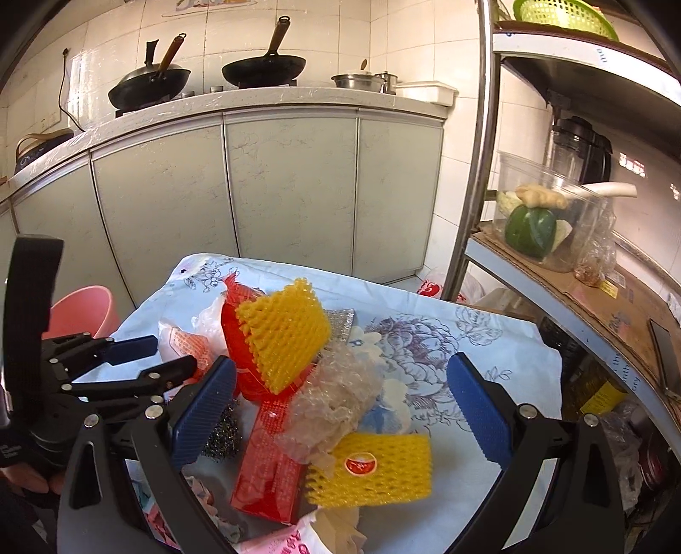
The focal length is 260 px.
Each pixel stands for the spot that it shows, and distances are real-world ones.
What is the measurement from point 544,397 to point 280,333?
0.860 feet

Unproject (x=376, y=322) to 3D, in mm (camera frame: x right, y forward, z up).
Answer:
(39, 286, -46)

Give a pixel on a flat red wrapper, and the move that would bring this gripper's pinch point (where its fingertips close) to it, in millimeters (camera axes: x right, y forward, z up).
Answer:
(268, 460), offset (-50, 14, -86)

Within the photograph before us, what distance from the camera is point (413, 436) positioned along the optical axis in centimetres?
14.9

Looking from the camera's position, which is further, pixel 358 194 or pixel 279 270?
pixel 358 194

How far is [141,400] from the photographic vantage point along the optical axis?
94 millimetres

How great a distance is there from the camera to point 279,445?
141mm

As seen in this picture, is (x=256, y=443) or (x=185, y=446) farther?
(x=256, y=443)

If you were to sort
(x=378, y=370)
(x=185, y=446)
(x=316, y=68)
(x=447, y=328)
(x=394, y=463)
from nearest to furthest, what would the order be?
1. (x=185, y=446)
2. (x=394, y=463)
3. (x=378, y=370)
4. (x=447, y=328)
5. (x=316, y=68)

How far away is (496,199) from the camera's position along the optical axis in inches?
16.10

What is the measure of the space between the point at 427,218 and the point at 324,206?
1.592ft

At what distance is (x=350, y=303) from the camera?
0.306 metres

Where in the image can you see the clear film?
[336, 401]

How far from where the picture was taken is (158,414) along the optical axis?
0.200ft

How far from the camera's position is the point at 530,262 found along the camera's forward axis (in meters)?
0.342

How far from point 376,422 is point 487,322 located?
0.177 metres

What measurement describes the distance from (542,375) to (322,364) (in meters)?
0.237

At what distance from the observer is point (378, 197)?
88.6cm

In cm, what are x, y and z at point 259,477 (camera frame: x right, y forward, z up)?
(-5.4, 13.1, -13.1)
